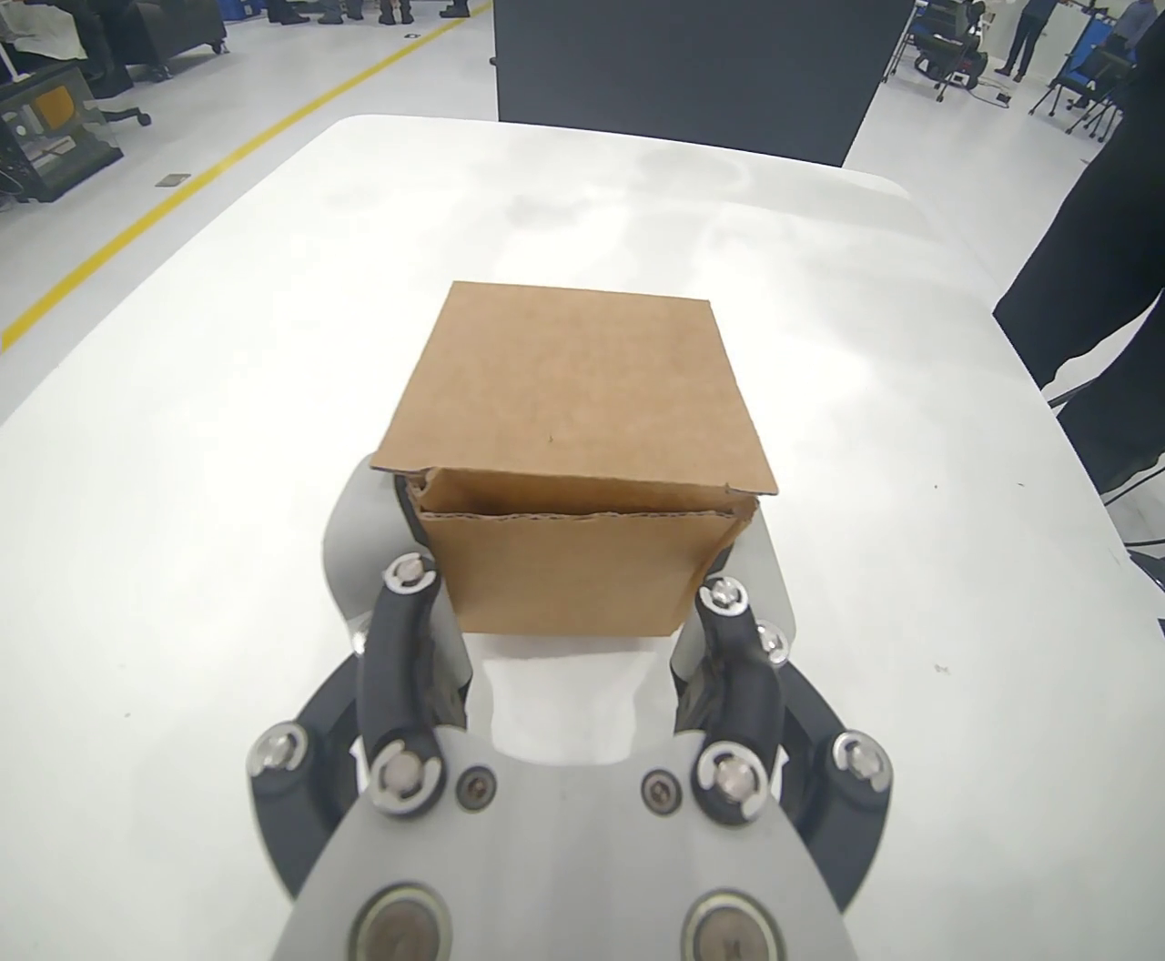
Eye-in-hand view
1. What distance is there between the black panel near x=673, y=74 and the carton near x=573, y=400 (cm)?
It's about 106 centimeters.
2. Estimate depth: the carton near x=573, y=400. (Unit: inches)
Depth: 4 inches.
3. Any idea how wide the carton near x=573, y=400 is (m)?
My estimate is 0.08 meters.
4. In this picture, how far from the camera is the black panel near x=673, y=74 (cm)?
Estimated at 79 centimeters.
